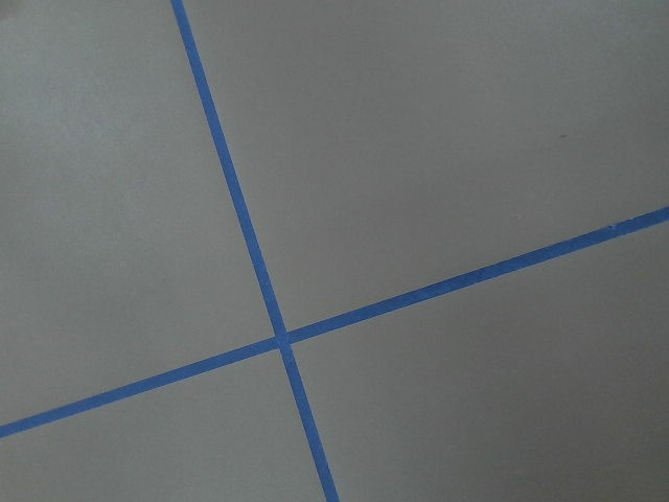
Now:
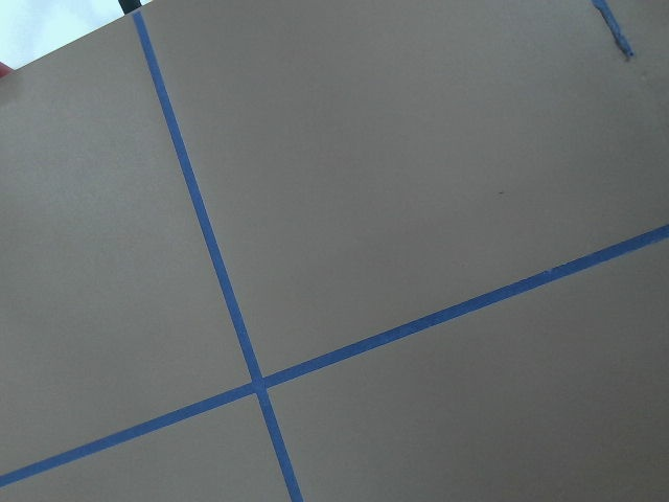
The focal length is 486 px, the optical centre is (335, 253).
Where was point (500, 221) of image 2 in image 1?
[561, 167]
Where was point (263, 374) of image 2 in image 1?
[288, 328]
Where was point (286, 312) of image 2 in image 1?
[315, 261]
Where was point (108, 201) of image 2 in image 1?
[117, 132]
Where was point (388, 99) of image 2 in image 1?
[439, 25]
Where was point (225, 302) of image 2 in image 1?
[246, 249]
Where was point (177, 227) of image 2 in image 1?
[194, 163]
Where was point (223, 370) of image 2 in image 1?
[243, 323]
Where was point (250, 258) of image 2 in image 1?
[276, 201]
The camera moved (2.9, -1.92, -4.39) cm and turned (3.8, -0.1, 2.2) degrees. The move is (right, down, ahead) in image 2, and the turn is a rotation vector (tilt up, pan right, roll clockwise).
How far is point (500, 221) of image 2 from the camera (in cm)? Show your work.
Same point in image 1: (561, 167)
Lens distortion: small
Without the rotation = (561, 167) rotated by (-3.8, 0.1, -2.2) degrees = (557, 191)
Disparity in x = 557 − 500 = 57 px
Pixels from centre = 557 − 335 = 222 px
Depth = (focal length × move right − pixels from centre × move ahead) / disparity = (486 × 2.9 − 222 × (-4.39)) / 57 = (1409.4 − (-974.58)) / 57 = 2383.98 / 57 = 41.8 cm
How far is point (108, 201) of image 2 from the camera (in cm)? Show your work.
Same point in image 1: (117, 132)
Lens distortion: small
Without the rotation = (117, 132) rotated by (-3.8, 0.1, -2.2) degrees = (117, 174)
Disparity in y = 174 − 201 = -27 px
Pixels from centre = 174 − 253 = -79 px
Depth = (focal length × move down − pixels from centre × move ahead) / disparity = (486 × (-1.92) − (-79) × (-4.39)) / (-27) = (-933.12 − 346.81) / (-27) = -1279.93 / (-27) = 47.4 cm
